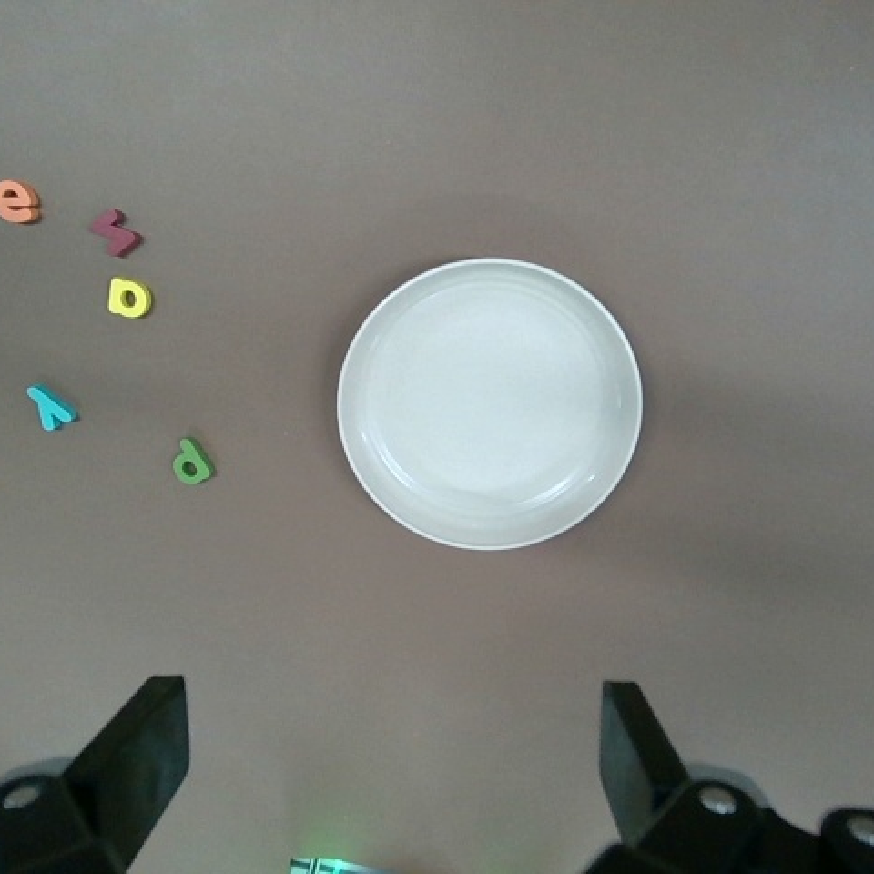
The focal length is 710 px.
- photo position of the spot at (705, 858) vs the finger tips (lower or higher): lower
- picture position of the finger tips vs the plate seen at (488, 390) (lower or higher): lower
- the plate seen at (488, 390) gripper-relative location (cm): 4.2 to the right, then 5.6 up, then 32.0 forward
